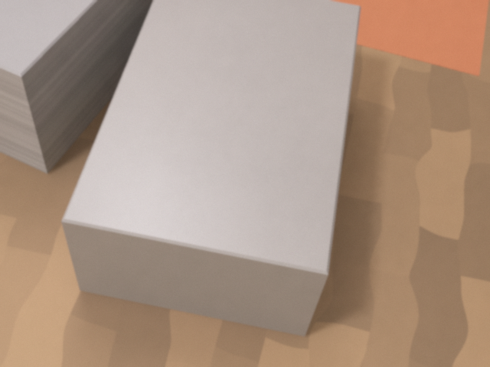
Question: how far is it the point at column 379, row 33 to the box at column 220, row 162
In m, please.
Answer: I get 0.16 m.

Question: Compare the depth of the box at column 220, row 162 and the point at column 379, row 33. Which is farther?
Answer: I'd go with the point at column 379, row 33.

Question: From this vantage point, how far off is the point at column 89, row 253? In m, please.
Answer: I'd say 0.22 m.

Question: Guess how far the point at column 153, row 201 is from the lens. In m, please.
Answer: Roughly 0.22 m.

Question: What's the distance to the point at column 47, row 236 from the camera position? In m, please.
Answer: The depth is 0.26 m.

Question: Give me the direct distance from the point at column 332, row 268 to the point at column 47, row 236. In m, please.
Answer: It's about 0.11 m.

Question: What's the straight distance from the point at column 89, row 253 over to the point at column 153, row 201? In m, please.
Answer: Close to 0.03 m.

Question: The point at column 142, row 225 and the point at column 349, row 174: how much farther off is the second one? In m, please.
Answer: Just about 0.08 m.

